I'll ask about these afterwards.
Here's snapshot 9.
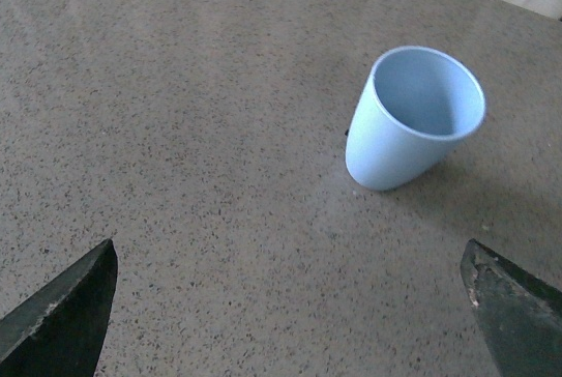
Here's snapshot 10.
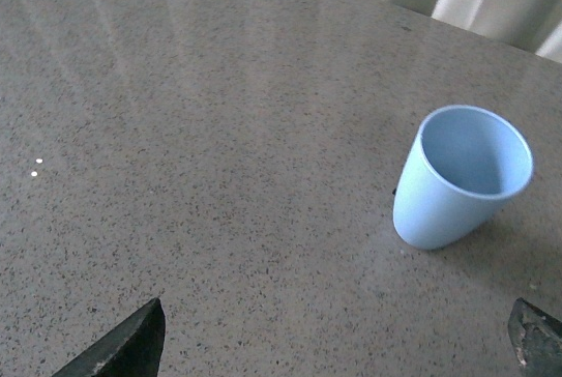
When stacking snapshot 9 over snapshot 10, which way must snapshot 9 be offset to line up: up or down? down
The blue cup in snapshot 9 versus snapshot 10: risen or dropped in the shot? risen
